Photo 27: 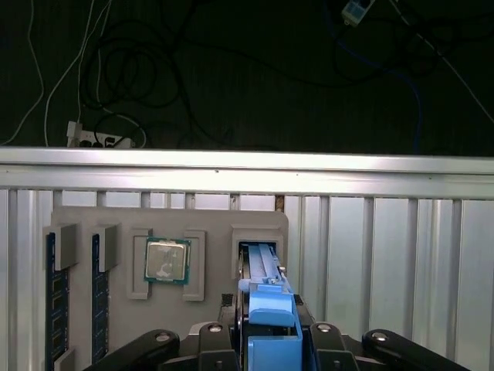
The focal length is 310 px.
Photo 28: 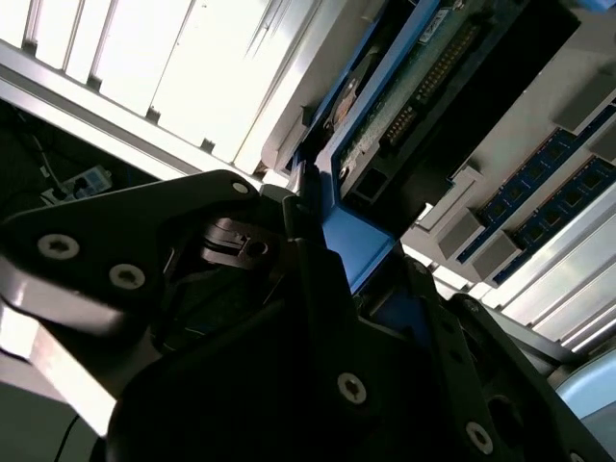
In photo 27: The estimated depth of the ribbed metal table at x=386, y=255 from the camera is 0.272 m.
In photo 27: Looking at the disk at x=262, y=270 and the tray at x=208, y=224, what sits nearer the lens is the disk.
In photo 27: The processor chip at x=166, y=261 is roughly 0.036 m across.
